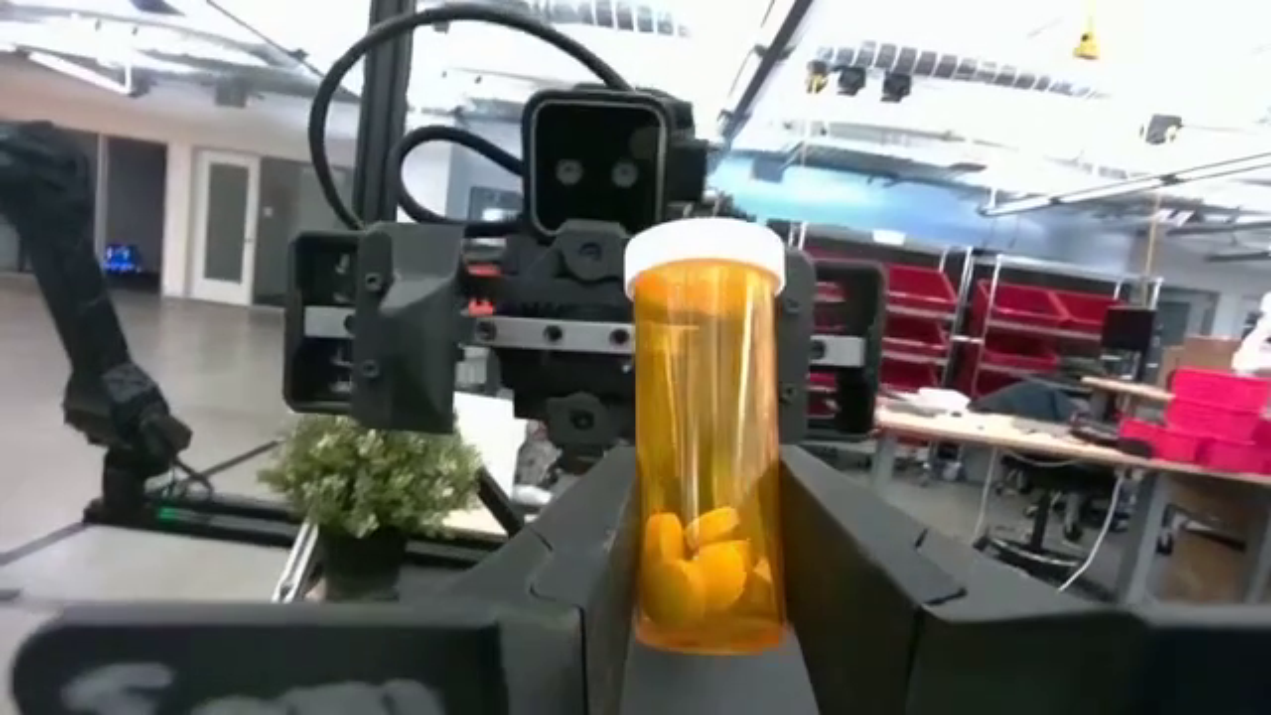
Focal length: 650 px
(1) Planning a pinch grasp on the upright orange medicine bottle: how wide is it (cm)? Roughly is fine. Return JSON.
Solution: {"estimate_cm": 2}
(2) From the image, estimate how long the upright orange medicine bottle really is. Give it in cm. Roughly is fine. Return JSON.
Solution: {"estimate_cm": 7}
